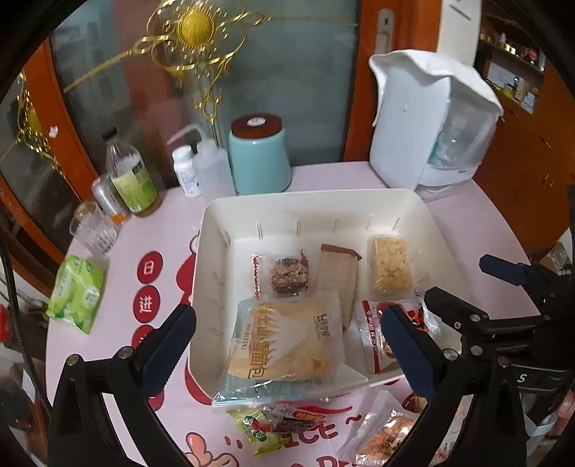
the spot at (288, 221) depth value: 32.4cm
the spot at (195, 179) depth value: 37.5cm
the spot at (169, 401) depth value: 20.2cm
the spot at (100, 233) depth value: 34.1cm
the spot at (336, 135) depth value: 46.1cm
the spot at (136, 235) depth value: 35.9cm
